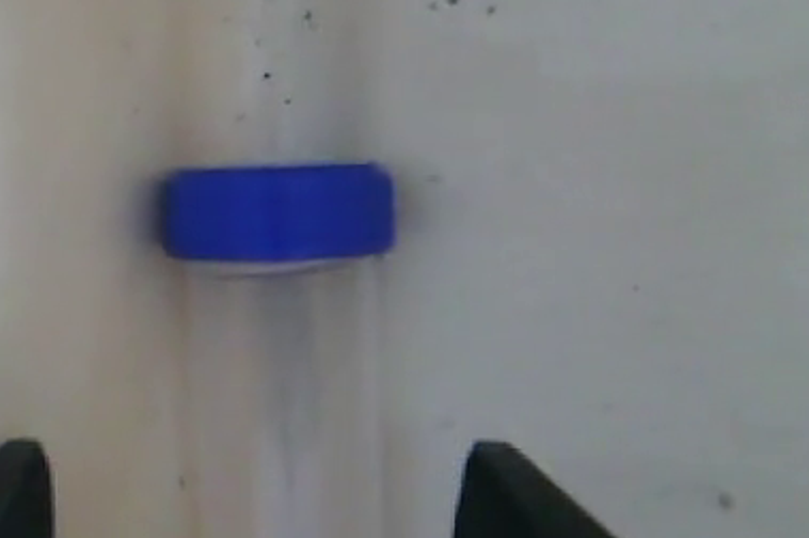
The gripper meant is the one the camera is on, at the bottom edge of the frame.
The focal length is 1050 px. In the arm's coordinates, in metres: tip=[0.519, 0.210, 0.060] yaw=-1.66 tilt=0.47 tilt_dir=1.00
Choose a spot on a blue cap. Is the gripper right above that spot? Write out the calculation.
Blue cap: at (323, 210)
Spot straight below the gripper: (372, 411)
Error right in the image ≈ -0.001 m
Error up in the image ≈ 0.033 m
Image right, in the arm's axes = (cos(yaw), sin(yaw)) = (cos(-1.66), sin(-1.66)) = (-0.089, -0.996)
Image up, in the arm's axes = (-sin(yaw), cos(yaw)) = (0.996, -0.089)
Move = error right × image right + error up × image up = -0.001 × (-0.089, -0.996) + 0.033 × (0.996, -0.089) = (0.033, -0.002) m
Target = tip + move = (0.519, 0.210) + (0.033, -0.002) = (0.552, 0.208) m
Length of the move = √(0.033² + (-0.002)²) = 0.033 m
Lined up (within 0.02 m)? 0.033 ≥ 0.02, so no
